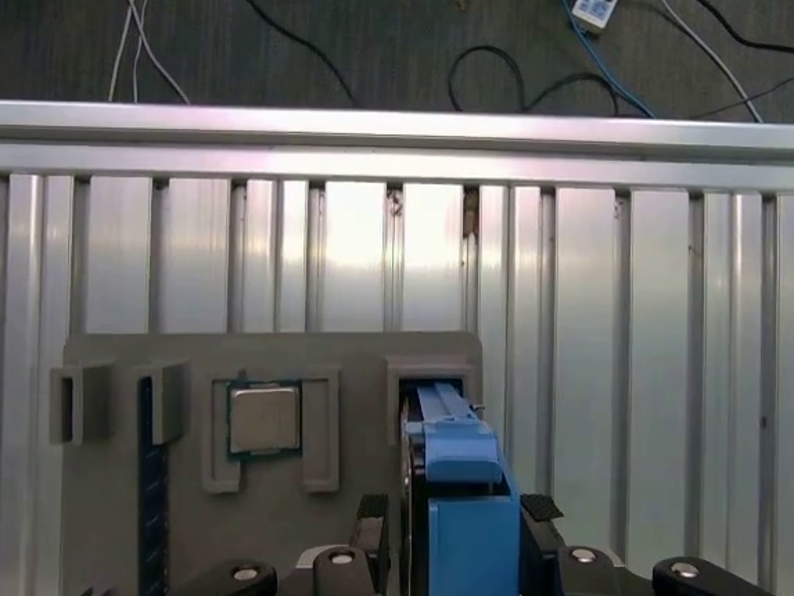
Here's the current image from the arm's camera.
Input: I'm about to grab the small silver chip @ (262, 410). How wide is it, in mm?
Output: 31 mm
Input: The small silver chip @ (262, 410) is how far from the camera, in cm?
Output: 26.1 cm
